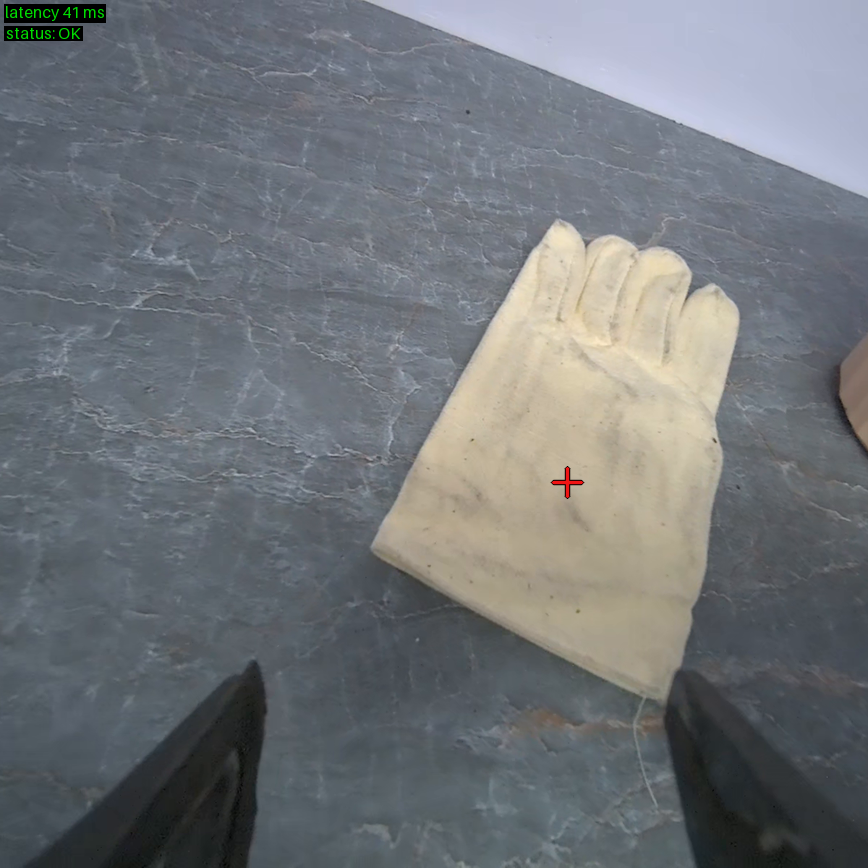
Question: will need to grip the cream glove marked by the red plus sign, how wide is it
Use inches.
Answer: roughly 5 inches

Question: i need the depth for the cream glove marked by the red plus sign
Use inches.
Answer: That's 9 inches.

